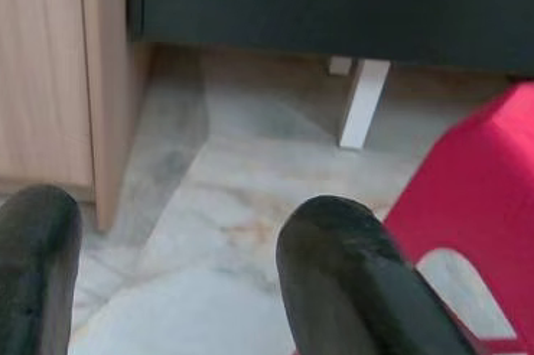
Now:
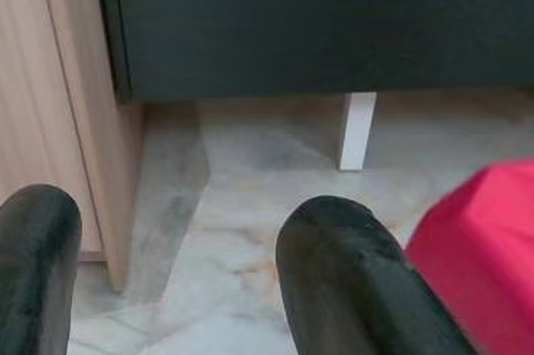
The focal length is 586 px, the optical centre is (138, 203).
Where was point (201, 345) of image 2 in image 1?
[180, 294]
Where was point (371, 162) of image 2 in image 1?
[371, 143]
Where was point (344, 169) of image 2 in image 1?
[344, 146]
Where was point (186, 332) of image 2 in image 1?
[167, 280]
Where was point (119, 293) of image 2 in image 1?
[103, 234]
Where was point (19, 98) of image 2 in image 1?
[30, 6]
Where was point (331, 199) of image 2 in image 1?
on the gripper
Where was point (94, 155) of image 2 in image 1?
[99, 79]
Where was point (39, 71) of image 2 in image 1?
out of view
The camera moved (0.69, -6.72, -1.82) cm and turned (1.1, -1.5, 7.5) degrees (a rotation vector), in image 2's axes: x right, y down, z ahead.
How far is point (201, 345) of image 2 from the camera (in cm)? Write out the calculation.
In image 1: (180, 294)
Lens distortion: small
Corrected for the turn = (180, 294) rotated by (-1.1, 1.5, -7.5) degrees = (208, 298)
Parallax in y = 298 − 345 = -47 px
Pixels from centre = 298 − 203 = 95 px
Depth = (focal length × move down − pixels from centre × move ahead) / parallax = (586 × (-6.72) − 95 × (-1.82)) / (-47) = (-3937.92 − (-172.9)) / (-47) = -3765.02 / (-47) = 80.1 cm
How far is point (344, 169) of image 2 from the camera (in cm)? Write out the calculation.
In image 1: (344, 146)
Lens distortion: small
Corrected for the turn = (344, 146) rotated by (-1.1, 1.5, -7.5) degrees = (352, 129)
Parallax in y = 129 − 169 = -40 px
Pixels from centre = 129 − 203 = -74 px
Depth = (focal length × move down − pixels from centre × move ahead) / parallax = (586 × (-6.72) − (-74) × (-1.82)) / (-40) = (-3937.92 − 134.68) / (-40) = -4072.6 / (-40) = 101.8 cm
